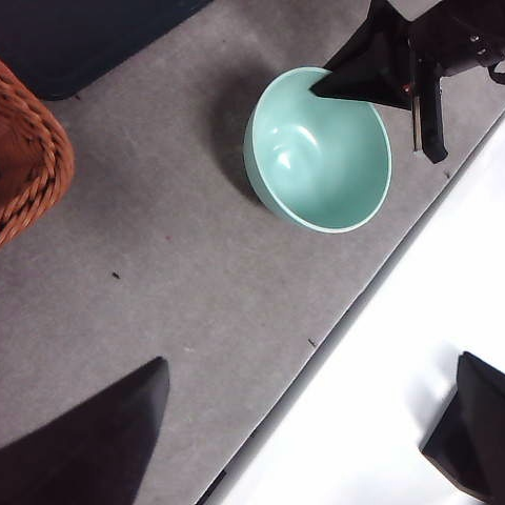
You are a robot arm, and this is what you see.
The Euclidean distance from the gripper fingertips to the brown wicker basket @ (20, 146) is 9.1 in.
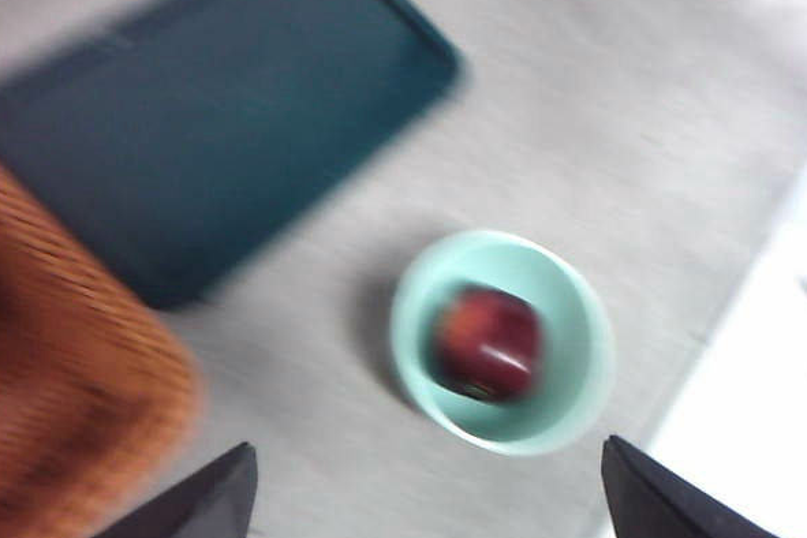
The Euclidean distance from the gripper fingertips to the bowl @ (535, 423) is 9.3 in.
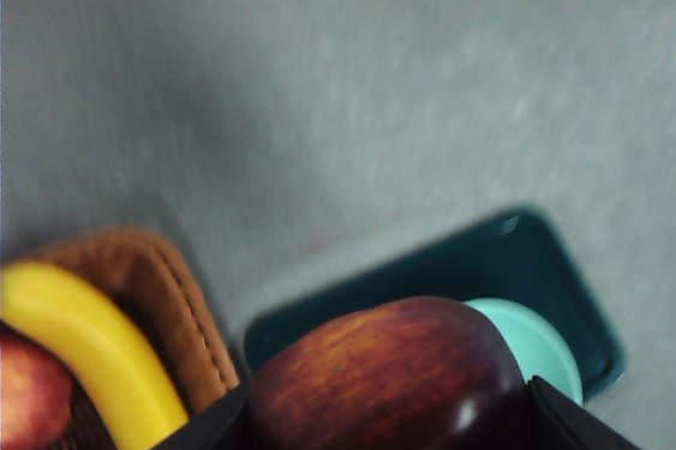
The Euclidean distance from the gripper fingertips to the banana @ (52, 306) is 9.6 in.
